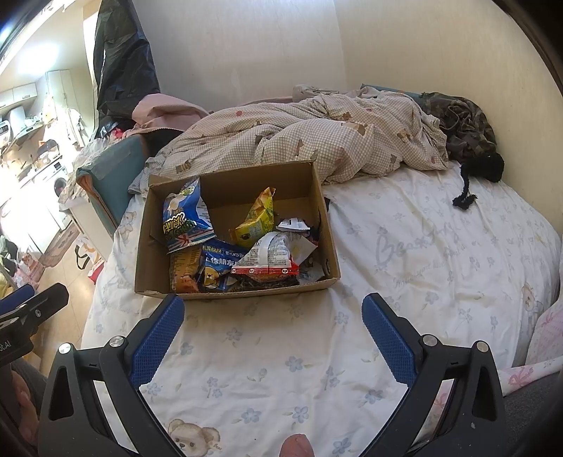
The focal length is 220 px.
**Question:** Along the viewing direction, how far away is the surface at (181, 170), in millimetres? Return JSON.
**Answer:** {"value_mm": 687}

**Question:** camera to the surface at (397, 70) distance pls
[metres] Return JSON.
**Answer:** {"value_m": 0.921}

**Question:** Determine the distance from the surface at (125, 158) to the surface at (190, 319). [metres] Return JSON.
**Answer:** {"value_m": 0.686}

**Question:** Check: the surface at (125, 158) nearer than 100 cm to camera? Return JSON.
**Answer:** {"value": true}

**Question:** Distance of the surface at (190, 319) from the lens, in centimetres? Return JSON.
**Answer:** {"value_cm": 30.7}

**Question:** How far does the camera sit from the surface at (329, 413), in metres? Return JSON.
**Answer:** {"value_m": 0.177}

